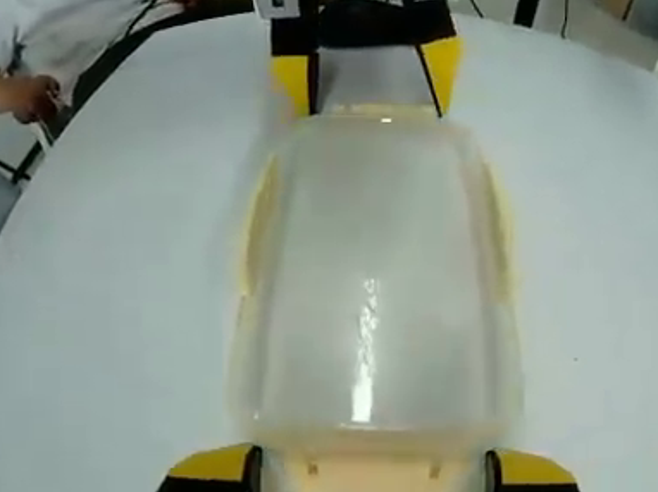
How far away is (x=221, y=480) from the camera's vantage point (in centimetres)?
7.9

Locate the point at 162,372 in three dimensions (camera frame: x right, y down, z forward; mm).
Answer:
(-73, 53, 139)

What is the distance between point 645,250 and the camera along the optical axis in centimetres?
15.2

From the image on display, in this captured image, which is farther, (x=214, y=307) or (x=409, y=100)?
(x=409, y=100)

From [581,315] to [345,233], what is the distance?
4.67 inches

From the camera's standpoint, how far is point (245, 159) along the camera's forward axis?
20.5 centimetres

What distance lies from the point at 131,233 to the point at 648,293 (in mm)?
286

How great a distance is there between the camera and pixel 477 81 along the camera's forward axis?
241 millimetres

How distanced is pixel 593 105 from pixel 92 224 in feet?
1.249

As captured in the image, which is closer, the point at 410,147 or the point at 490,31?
the point at 410,147

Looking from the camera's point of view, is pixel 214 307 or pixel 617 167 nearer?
pixel 214 307

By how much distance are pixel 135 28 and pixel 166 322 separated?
0.679 m

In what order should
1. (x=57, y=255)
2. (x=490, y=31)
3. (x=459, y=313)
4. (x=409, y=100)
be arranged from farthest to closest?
(x=490, y=31) > (x=409, y=100) > (x=57, y=255) > (x=459, y=313)

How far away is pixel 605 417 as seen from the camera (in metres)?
0.109

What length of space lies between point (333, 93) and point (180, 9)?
0.587 m

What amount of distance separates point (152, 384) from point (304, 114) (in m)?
0.164

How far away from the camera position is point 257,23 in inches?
13.04

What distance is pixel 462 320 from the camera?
0.138 meters

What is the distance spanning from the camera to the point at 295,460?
110 mm

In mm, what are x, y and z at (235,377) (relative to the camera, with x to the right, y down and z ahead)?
(-39, 52, 137)

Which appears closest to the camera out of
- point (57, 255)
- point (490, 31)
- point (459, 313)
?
point (459, 313)

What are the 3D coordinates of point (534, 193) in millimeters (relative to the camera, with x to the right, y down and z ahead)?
(112, -31, 177)

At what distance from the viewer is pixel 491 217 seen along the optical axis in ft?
0.543
